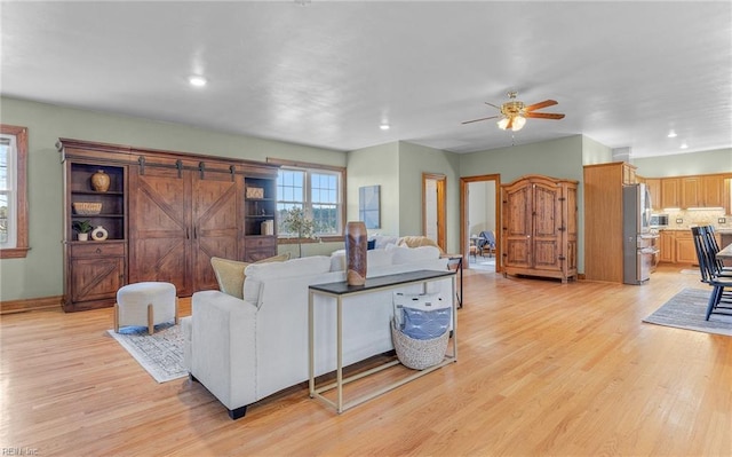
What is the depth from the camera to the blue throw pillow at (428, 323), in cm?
287.5
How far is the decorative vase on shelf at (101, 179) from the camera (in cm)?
519.9
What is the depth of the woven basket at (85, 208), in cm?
510.9
